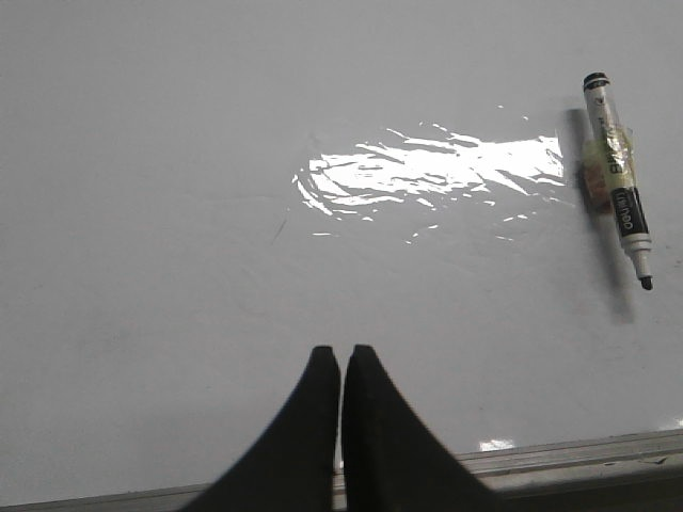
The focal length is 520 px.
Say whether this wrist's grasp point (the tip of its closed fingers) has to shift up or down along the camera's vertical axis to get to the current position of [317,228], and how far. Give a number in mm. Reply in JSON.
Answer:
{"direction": "up", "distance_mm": 37}

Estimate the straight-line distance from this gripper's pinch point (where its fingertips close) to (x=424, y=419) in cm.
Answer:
17.6

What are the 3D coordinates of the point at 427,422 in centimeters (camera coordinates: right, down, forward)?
(4.4, 9.8, 27.5)

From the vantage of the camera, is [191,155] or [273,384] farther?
[191,155]

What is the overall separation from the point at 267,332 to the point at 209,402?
46 millimetres

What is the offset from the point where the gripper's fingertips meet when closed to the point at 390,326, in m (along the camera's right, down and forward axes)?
(0.027, 0.018, 0.175)

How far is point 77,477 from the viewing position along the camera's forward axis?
259mm

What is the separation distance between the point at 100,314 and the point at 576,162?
295 mm

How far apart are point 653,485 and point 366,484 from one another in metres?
0.262

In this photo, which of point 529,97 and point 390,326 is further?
point 529,97

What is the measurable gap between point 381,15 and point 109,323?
265mm

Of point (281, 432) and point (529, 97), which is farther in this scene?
point (529, 97)

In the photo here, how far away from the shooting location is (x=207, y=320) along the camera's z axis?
0.945ft

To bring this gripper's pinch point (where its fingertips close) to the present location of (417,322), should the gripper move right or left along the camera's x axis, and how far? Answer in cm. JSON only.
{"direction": "right", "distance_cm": 4.2}

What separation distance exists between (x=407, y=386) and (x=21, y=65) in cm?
30.8

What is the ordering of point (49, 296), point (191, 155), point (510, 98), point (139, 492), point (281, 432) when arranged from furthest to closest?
point (510, 98) > point (191, 155) > point (49, 296) > point (139, 492) > point (281, 432)

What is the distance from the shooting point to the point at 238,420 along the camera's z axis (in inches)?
10.70

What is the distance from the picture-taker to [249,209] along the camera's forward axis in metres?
0.312

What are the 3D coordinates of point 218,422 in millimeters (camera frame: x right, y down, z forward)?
(-63, 96, 271)

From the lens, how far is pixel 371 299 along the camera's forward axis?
297 millimetres

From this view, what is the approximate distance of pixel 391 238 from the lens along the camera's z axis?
310 mm

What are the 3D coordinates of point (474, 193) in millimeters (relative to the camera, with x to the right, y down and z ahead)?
(81, -25, 323)

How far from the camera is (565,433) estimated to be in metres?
0.275

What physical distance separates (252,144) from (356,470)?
26.7 centimetres

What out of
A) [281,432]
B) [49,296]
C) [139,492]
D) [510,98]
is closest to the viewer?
[281,432]

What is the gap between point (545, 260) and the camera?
12.16 inches

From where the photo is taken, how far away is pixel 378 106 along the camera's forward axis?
1.123 feet
